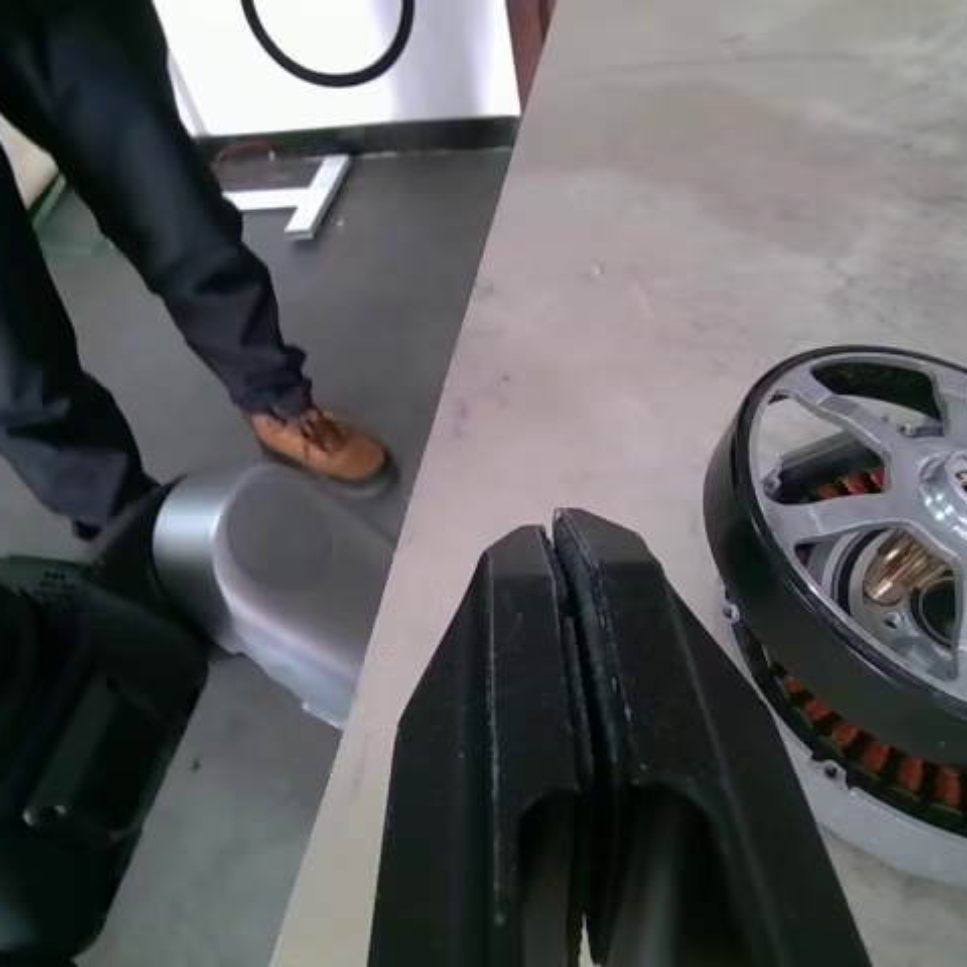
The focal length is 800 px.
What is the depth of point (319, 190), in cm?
151.3
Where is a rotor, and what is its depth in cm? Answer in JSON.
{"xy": [947, 514], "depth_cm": 13.4}
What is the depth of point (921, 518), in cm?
13.5
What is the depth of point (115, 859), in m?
0.281
